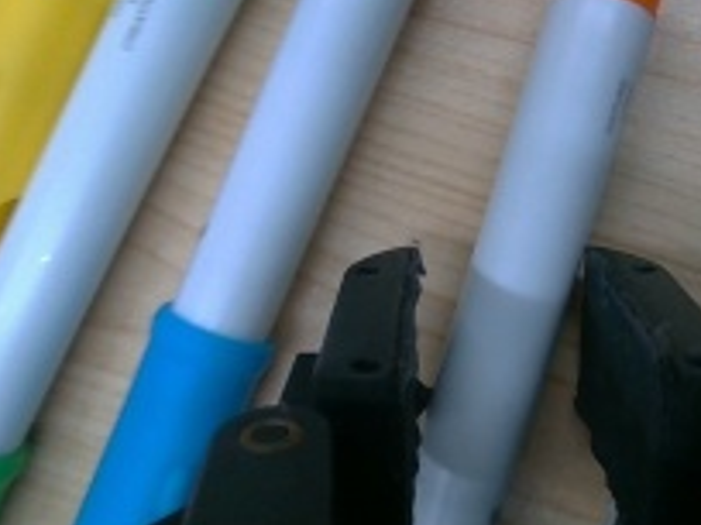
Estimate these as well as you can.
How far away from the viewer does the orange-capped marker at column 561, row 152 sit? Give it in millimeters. roughly 98 millimeters
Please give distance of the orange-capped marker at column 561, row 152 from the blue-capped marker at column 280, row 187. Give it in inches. roughly 1.5 inches
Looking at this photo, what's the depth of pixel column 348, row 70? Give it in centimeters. roughly 10.4 centimeters
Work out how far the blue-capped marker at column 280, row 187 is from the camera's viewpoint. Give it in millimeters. roughly 105 millimeters
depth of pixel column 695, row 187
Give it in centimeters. roughly 10.6 centimeters
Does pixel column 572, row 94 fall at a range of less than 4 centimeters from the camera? no
